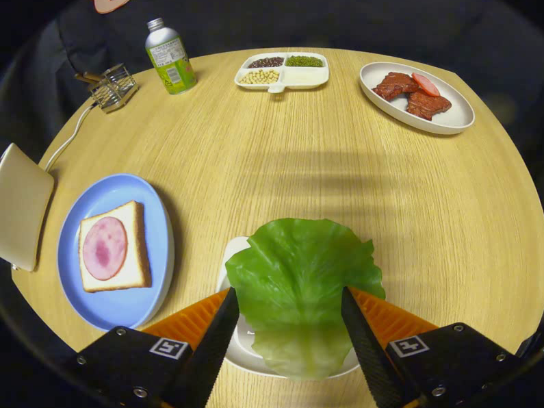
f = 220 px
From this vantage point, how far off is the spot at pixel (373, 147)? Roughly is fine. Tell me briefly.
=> Roughly 24cm from the viewpoint.
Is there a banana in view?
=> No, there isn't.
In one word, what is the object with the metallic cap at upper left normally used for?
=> Drinking
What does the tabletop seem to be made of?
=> The tabletop seems to be made of light-coloured wood.
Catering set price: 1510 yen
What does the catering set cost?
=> The catering set costs 1510 yen.
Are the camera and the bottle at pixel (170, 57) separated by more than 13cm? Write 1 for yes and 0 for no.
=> 1
